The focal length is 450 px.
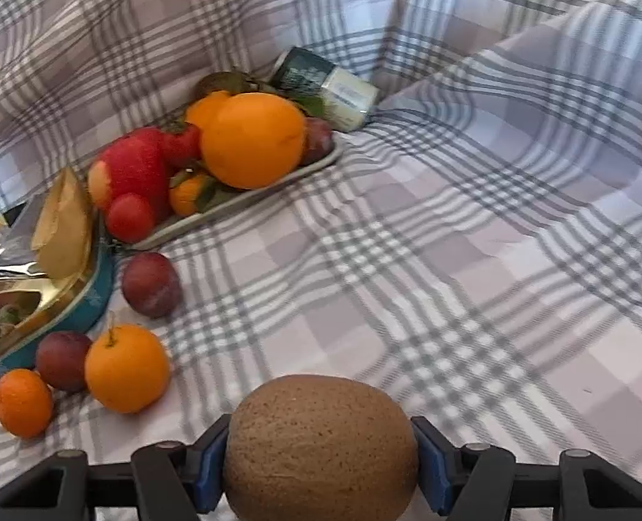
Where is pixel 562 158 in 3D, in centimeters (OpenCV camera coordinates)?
(15.2, -6.9, 25.8)

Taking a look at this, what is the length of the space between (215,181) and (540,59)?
0.221 m

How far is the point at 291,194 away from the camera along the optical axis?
1.019 ft

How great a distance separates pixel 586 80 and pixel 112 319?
1.006 ft

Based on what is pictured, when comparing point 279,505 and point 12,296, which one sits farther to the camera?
point 12,296

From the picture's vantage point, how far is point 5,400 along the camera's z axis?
0.200m

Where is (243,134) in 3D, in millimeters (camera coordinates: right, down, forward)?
(-49, -81, 282)

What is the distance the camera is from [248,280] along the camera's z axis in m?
0.262

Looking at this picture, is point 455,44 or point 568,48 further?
point 455,44

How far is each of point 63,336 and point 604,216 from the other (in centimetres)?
30.7

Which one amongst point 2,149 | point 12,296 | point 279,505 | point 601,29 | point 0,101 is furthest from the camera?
point 2,149

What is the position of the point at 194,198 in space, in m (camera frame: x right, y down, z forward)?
(-0.087, -0.044, 0.309)

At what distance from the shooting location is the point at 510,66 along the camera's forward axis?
9.22 inches

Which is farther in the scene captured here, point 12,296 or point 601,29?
point 12,296

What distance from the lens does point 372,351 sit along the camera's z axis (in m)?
0.196

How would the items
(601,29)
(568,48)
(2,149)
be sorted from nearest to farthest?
(601,29), (568,48), (2,149)

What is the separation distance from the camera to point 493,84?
0.260m

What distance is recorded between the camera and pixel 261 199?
32.2 centimetres

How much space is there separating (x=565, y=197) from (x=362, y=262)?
0.418ft

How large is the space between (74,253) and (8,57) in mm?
210

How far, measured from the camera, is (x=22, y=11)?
1.007ft

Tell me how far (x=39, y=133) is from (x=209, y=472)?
42.3 cm

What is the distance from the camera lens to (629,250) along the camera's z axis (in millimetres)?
195
